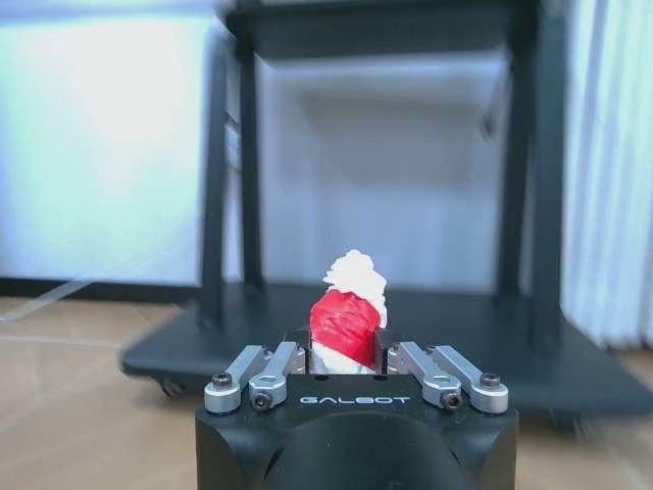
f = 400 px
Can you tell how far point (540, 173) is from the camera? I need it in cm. 54.0 cm
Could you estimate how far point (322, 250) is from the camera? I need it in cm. 91.9 cm
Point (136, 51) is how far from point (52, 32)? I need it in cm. 22.0 cm
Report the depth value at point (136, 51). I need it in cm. 91.3 cm
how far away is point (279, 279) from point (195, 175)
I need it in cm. 31.5 cm
